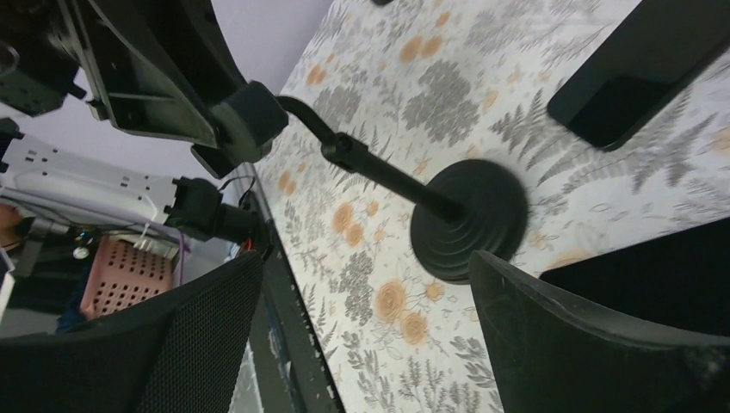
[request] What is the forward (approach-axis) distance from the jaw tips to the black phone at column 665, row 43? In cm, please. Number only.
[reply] 16.5
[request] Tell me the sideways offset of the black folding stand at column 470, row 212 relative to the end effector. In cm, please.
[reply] 8.5 right
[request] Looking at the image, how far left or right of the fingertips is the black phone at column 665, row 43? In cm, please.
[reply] 20.1 right
